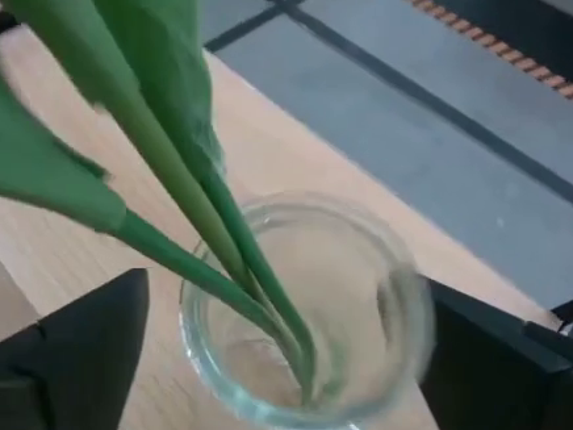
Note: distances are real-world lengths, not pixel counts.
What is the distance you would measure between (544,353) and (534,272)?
1.400 metres

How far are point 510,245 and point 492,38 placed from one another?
36.67 inches

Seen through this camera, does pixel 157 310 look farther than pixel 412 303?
Yes

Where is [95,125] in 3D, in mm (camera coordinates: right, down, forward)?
(-209, -98, 447)

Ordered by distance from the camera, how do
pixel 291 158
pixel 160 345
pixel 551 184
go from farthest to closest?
pixel 551 184
pixel 291 158
pixel 160 345

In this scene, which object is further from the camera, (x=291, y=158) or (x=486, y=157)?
(x=486, y=157)

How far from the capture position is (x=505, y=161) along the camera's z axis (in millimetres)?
1492

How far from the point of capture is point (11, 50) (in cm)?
49.0

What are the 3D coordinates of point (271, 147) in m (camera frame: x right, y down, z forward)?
(-0.016, -0.067, 0.431)

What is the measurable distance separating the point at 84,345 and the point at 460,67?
1.867 meters

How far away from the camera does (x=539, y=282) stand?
1.281 m

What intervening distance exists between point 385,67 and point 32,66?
4.656ft

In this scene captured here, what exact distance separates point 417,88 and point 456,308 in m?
1.671

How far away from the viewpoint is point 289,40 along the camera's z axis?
168.4 cm

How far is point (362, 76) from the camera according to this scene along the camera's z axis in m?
1.625

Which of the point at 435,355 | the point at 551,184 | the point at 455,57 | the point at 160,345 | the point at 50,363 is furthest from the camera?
the point at 455,57

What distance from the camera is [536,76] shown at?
170.3cm

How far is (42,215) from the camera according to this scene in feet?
1.281

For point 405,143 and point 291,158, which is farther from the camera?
point 405,143

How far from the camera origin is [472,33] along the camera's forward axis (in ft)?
5.938

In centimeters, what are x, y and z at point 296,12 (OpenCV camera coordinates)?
(3.7, -84.1, 178.6)

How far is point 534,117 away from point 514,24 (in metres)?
0.519

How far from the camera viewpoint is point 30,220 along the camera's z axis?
38.5cm
